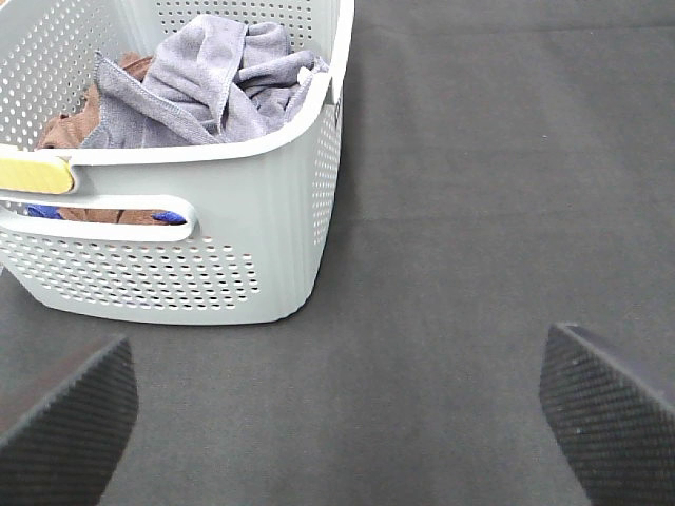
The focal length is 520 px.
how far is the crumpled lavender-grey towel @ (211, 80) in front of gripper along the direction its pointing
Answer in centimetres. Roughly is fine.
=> Still 38 cm.
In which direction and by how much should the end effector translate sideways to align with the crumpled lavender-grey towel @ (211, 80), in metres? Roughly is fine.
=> 0.10 m to the left or so.
